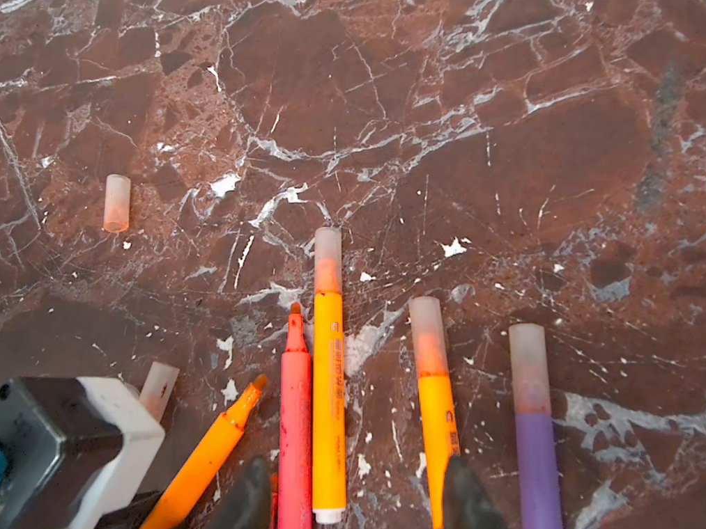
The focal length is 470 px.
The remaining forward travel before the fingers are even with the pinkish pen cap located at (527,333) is 10.6cm.
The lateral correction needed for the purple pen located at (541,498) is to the right.
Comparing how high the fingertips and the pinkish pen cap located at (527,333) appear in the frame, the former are lower.
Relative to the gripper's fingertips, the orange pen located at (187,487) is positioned 7.7cm to the left, 13.0cm down and 8.7cm forward.
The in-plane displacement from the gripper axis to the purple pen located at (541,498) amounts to 7.9cm to the right and 9.5cm down.
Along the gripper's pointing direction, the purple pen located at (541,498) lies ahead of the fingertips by 5.7cm.
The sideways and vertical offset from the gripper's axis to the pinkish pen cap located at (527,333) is 8.4cm to the right and 5.8cm down.
